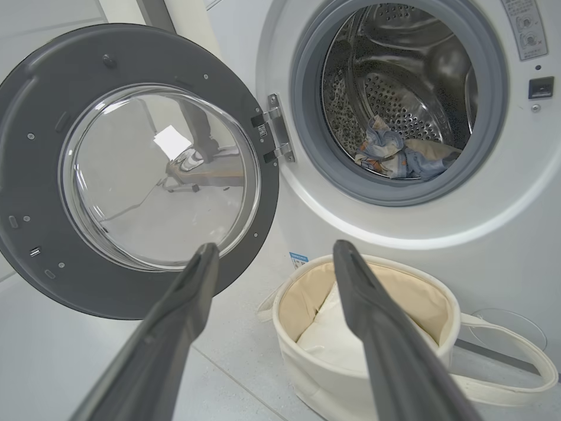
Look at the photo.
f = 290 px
Is pixel (365, 66) or pixel (158, 62) the nearer one?
pixel (158, 62)

how far away is pixel (398, 67) from the camera in this shot
71.3 centimeters

Length of the straight line joining pixel (544, 314) and pixel (509, 220)?
16.6 centimeters

Please report the distance between the lens and pixel (164, 222).
48.9 centimeters

